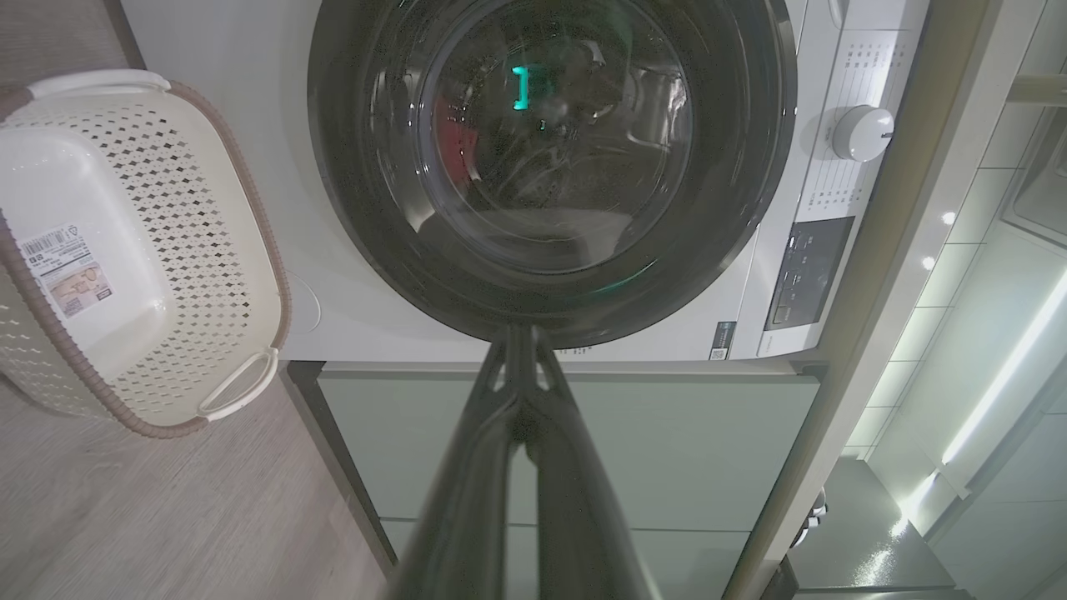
Let me know whether the white dial at 862,131 exceeds 3 cm in width. Yep
From this vantage point, how far off is the white dial at 862,131? 41.5 cm
